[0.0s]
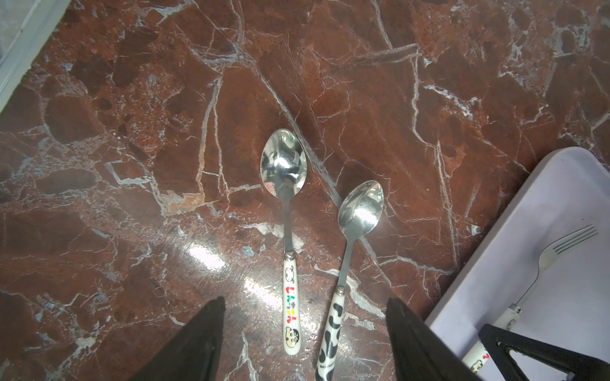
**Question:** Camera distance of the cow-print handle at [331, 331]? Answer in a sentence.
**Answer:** That's 7.4 inches.

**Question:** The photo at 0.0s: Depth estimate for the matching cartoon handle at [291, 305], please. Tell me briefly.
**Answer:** 7.2 inches from the camera.

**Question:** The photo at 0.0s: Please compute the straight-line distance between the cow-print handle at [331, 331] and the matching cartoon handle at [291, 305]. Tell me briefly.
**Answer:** Roughly 1.7 inches.

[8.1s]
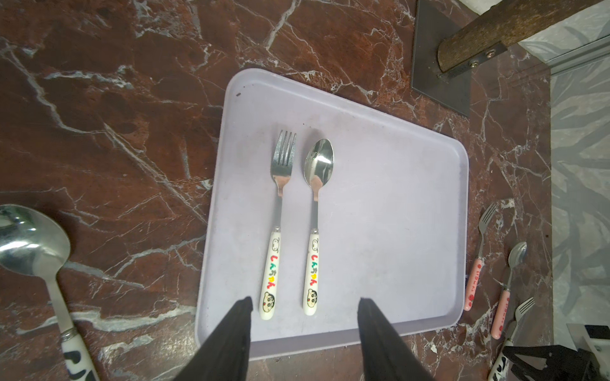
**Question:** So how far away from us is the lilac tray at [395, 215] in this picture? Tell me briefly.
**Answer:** About 11.7 inches from the camera.

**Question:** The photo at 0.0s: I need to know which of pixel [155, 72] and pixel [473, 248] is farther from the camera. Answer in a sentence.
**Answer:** Pixel [473, 248] is deeper.

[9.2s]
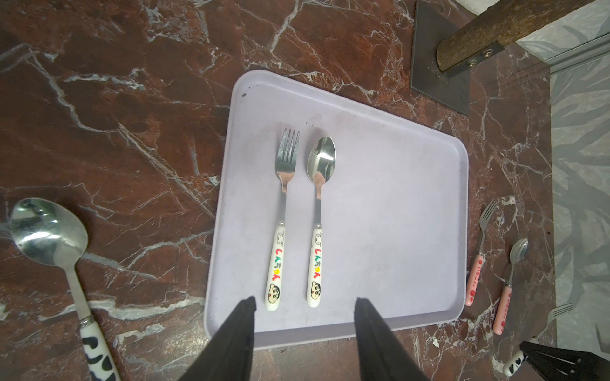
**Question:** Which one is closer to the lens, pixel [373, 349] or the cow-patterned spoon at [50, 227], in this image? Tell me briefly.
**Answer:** Pixel [373, 349], it seems.

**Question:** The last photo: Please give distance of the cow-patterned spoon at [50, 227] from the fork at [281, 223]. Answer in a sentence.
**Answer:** My estimate is 6.9 inches.

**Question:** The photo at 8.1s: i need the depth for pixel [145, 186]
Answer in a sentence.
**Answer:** I'd say 7.4 inches.

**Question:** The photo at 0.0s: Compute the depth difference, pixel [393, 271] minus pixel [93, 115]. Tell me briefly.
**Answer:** 1.7 inches behind.

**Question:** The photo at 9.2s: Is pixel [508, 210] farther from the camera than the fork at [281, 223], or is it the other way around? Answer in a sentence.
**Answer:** The more distant is pixel [508, 210].

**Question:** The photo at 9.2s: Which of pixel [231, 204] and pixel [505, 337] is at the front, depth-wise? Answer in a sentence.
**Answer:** The nearer one is pixel [231, 204].

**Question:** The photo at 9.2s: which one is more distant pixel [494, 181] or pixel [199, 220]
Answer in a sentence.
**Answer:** Pixel [494, 181] is further away.

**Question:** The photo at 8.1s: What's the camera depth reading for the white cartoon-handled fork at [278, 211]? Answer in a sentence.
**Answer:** The camera is 9.0 inches from the white cartoon-handled fork at [278, 211].

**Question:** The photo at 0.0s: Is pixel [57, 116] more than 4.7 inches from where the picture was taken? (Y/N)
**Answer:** Y.

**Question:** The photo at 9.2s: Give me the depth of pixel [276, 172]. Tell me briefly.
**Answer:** 9.4 inches from the camera.

